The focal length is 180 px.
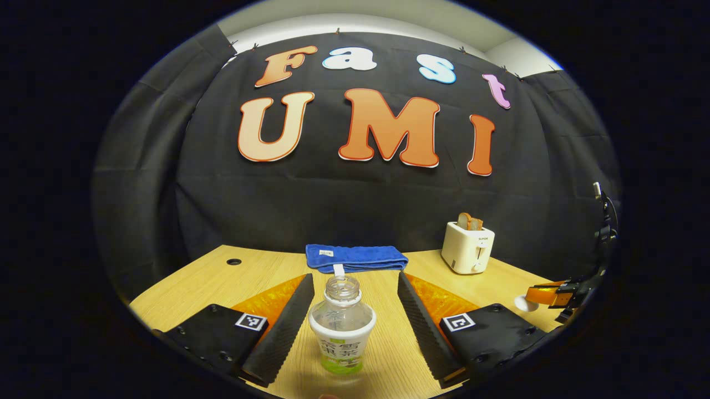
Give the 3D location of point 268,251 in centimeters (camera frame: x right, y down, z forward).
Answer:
(-34.7, 21.6, 61.7)

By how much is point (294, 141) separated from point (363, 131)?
24.3 cm

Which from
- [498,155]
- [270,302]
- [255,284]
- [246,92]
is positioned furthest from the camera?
[498,155]

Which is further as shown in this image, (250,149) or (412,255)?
(412,255)

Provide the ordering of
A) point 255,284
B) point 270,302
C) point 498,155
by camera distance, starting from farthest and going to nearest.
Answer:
1. point 498,155
2. point 255,284
3. point 270,302

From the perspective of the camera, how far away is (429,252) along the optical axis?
0.669 meters

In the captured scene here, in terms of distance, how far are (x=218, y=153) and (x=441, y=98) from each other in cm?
95.9

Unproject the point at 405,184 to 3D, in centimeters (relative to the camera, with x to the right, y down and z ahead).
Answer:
(17.8, -7.8, 62.0)

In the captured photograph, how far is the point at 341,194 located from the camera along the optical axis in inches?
23.86

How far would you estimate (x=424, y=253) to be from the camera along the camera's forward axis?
2.187ft

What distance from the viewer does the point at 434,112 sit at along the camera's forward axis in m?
0.574

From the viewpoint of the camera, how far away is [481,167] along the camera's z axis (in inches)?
24.11

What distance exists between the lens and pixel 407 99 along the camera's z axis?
0.569 metres

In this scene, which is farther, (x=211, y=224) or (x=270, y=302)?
(x=211, y=224)

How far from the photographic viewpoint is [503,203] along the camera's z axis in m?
0.656

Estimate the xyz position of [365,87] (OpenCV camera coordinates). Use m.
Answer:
(0.036, -0.510, 0.553)

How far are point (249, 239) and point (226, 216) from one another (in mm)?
143

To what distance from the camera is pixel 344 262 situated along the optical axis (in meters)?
0.566

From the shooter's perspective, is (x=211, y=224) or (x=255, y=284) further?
(x=211, y=224)

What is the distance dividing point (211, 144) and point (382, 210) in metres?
0.770

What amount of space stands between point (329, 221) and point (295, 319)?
1.740 feet

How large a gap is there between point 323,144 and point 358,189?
216 mm

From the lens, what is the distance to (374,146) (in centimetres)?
59.0
